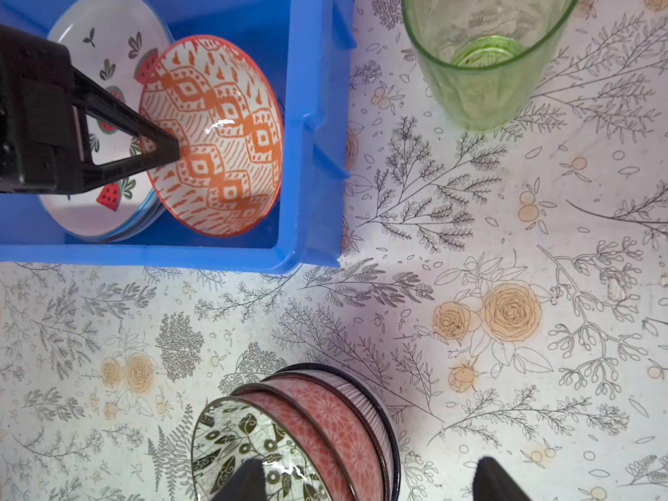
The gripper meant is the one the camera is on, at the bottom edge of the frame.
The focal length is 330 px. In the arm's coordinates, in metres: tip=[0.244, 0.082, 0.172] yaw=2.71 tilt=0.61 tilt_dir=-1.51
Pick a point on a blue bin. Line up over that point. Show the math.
Blue bin: at (297, 38)
Spot straight below the gripper: (434, 375)
Error right in the image ≈ -0.058 m
Error up in the image ≈ 0.183 m
Image right, in the arm's axes = (cos(yaw), sin(yaw)) = (cos(2.71), sin(2.71)) = (-0.908, 0.418)
Image up, in the arm's axes = (-sin(yaw), cos(yaw)) = (-0.418, -0.908)
Move = error right × image right + error up × image up = -0.058 × (-0.908, 0.418) + 0.183 × (-0.418, -0.908) = (-0.024, -0.190) m
New position = tip + move = (0.244, 0.082) + (-0.024, -0.190) = (0.220, -0.108) m
Distance to move = √((-0.024)² + (-0.190)²) = 0.192 m
Lined up before moving (within 0.02 m)? 0.192 ≥ 0.02, so no
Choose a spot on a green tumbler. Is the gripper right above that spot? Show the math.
Green tumbler: at (485, 44)
Spot straight below the gripper: (434, 375)
Error right in the image ≈ 0.041 m
Error up in the image ≈ 0.224 m
Image right, in the arm's axes = (cos(yaw), sin(yaw)) = (cos(2.71), sin(2.71)) = (-0.908, 0.418)
Image up, in the arm's axes = (-sin(yaw), cos(yaw)) = (-0.418, -0.908)
Move = error right × image right + error up × image up = 0.041 × (-0.908, 0.418) + 0.224 × (-0.418, -0.908) = (-0.131, -0.186) m
New position = tip + move = (0.244, 0.082) + (-0.131, -0.186) = (0.113, -0.104) m
Distance to move = √((-0.131)² + (-0.186)²) = 0.228 m
Lined up (within 0.02 m)? 0.228 ≥ 0.02, so no
